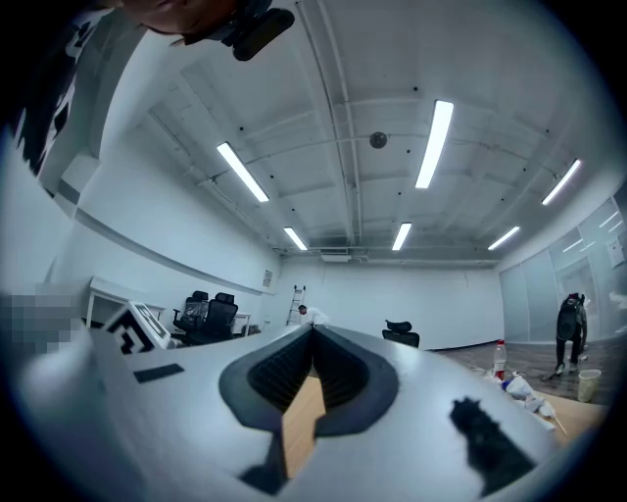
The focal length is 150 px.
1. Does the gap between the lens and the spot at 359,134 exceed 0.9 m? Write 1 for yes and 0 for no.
1
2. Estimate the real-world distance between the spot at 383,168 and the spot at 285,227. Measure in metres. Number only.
2.4
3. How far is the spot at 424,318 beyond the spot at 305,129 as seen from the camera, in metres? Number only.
1.8
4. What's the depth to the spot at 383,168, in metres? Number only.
2.4
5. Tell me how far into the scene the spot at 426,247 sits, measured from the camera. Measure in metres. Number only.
3.8
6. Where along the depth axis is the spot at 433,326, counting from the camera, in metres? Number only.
3.4
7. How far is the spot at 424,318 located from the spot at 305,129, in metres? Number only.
5.5
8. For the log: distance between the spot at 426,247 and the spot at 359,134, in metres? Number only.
3.7
